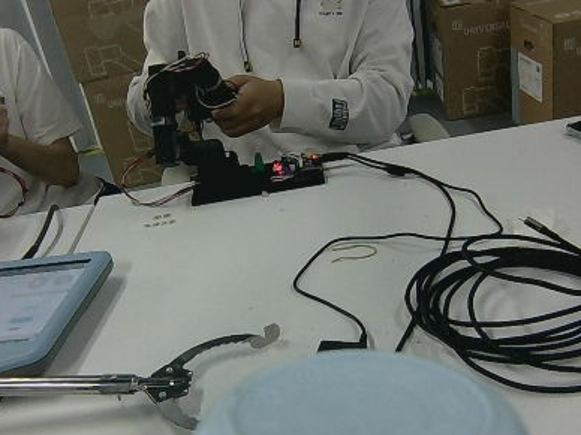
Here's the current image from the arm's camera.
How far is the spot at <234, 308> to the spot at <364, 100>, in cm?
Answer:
roughly 65.6 centimetres
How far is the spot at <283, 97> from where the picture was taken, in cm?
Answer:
roughly 124.2 centimetres
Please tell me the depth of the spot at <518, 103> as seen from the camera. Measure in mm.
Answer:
roughly 2773 millimetres
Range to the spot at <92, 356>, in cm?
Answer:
roughly 73.9 centimetres
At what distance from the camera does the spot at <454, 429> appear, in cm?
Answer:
roughly 11.7 centimetres
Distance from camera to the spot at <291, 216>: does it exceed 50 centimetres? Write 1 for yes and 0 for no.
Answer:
1
